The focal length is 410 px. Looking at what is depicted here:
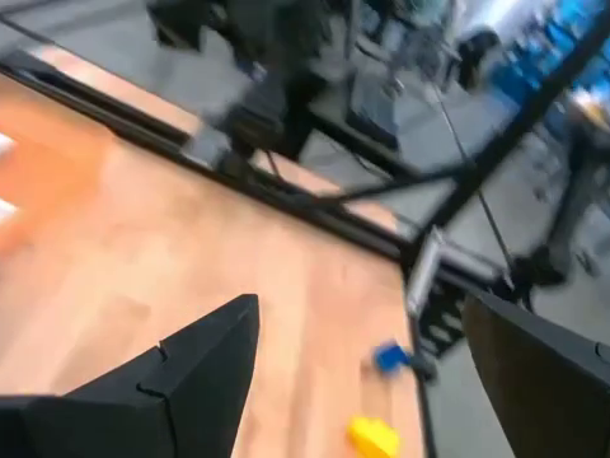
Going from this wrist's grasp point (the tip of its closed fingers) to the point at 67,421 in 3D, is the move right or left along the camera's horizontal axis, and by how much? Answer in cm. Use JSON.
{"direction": "left", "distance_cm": 3.8}

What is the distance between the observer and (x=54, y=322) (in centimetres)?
41.6

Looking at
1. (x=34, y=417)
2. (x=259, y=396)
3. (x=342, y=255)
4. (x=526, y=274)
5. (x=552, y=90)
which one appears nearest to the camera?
(x=34, y=417)

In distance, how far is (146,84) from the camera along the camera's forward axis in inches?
97.55

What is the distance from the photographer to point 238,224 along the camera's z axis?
64.8 cm

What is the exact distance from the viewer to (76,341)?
1.353 ft

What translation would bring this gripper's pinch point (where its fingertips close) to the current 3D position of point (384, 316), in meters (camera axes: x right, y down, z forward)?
(0.112, 0.118, 0.540)

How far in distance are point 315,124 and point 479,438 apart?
1.459 m

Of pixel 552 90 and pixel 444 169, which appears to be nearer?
pixel 552 90

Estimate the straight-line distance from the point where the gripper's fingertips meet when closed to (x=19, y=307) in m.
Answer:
0.426

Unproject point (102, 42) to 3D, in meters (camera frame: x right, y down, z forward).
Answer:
(-1.245, -1.147, 2.582)

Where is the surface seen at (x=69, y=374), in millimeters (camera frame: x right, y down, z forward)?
(-218, 135, 387)

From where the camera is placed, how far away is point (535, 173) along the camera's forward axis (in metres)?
4.864

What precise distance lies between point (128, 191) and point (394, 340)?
1.459 ft

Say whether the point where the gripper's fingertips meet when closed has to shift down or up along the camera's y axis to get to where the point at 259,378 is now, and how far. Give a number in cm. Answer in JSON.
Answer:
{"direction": "down", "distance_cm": 15.1}

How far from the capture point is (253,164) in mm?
731

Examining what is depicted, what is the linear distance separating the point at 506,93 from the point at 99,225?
5.626m

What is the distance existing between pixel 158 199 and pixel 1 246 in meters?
0.204

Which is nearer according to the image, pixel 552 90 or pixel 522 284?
pixel 552 90

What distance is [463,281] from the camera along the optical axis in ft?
2.616

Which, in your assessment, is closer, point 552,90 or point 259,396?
point 259,396

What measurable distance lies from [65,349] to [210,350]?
40.3cm

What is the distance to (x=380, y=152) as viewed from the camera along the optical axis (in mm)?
969

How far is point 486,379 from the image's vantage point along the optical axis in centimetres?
9.2

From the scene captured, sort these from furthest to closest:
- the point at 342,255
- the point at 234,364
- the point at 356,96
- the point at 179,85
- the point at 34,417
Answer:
the point at 179,85, the point at 356,96, the point at 342,255, the point at 234,364, the point at 34,417

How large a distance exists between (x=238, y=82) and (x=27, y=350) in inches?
115.96

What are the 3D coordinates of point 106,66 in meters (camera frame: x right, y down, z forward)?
(-1.136, -0.928, 2.401)
